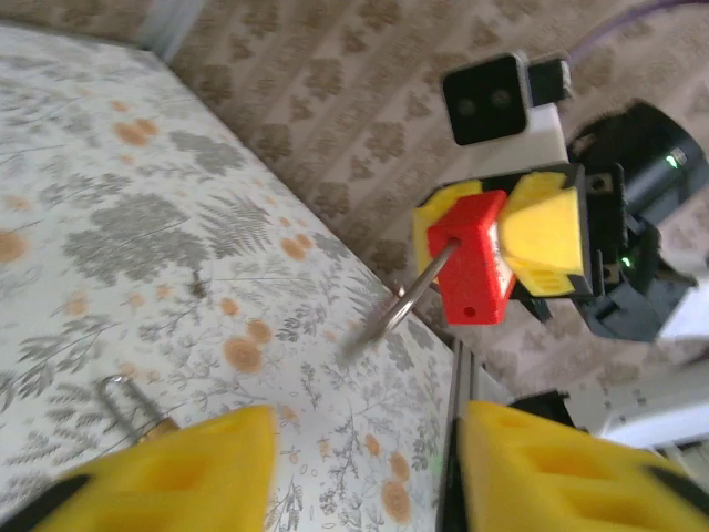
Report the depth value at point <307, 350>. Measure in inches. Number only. 18.5
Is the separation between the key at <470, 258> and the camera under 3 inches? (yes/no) no
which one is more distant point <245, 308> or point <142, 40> point <142, 40>
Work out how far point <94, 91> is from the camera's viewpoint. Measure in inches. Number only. 20.3
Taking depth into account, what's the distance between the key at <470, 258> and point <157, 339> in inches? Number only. 11.5
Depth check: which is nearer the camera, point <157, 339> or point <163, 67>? point <157, 339>
